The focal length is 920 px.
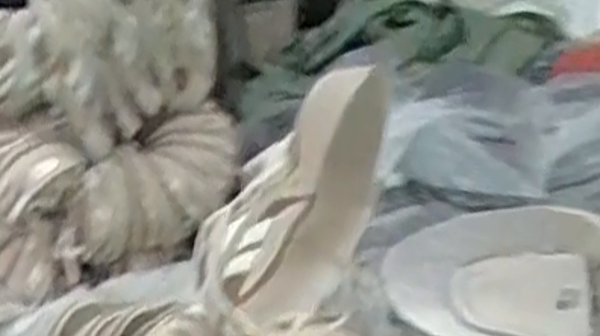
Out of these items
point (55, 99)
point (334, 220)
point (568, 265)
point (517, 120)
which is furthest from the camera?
point (517, 120)

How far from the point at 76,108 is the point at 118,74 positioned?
7.2cm

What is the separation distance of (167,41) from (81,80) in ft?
0.428

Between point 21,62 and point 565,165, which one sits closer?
point 21,62

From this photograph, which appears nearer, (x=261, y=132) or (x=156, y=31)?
(x=156, y=31)

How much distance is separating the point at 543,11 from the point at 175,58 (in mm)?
990

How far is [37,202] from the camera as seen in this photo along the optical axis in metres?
1.168

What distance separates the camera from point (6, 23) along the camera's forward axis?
3.788 ft

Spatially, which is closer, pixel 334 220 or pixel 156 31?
pixel 334 220

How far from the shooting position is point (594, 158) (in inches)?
52.76

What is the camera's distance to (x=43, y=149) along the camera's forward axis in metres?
1.202

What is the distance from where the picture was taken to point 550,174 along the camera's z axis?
1359mm

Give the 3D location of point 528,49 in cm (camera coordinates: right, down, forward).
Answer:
(49.7, -26.0, 203.2)

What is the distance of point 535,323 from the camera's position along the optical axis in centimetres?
89.4

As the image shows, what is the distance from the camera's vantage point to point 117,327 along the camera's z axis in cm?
103.7

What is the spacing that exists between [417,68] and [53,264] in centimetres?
75.5

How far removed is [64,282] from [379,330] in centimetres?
44.3

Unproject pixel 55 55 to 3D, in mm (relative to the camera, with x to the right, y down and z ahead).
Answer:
(-330, -152, 1230)

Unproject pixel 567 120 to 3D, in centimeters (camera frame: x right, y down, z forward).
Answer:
(40.1, -7.2, 140.0)

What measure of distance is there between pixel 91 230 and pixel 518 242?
0.559m

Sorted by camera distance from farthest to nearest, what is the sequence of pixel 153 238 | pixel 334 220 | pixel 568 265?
pixel 153 238, pixel 568 265, pixel 334 220

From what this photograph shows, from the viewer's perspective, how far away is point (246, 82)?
1.822 m

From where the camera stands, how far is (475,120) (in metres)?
1.394
